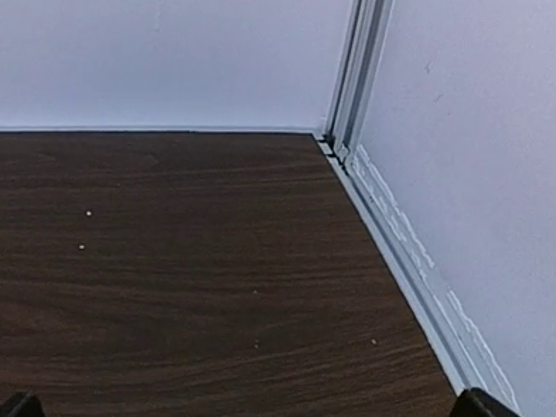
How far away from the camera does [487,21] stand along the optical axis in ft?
1.037

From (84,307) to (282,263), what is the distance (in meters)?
0.142

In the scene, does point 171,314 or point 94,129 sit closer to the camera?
point 171,314

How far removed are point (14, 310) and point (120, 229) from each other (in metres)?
0.104

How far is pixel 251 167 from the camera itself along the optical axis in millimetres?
439

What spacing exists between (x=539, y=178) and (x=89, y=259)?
304 millimetres

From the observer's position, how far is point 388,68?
0.456m

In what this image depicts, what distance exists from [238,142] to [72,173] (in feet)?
0.549

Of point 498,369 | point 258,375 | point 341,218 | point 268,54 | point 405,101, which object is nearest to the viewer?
point 258,375

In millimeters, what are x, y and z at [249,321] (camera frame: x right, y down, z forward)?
(-17, 71, 296)

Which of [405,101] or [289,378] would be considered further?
[405,101]

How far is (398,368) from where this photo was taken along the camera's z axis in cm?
28.4

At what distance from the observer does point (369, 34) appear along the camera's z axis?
0.461 m

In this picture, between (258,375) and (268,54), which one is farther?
(268,54)

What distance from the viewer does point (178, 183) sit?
1.321 ft

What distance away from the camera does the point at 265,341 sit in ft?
0.941

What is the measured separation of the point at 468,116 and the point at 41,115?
0.398m

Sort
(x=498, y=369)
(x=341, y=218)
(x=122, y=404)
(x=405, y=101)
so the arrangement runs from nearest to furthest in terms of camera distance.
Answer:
(x=122, y=404)
(x=498, y=369)
(x=341, y=218)
(x=405, y=101)

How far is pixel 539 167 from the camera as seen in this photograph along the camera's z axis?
11.01 inches

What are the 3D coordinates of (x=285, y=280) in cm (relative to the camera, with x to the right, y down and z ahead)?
(0.5, 5.0, 33.1)

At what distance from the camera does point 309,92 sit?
19.92 inches

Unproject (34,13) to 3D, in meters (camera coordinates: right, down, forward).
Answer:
(-0.226, -0.180, 0.380)

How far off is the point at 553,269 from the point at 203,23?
0.366 m
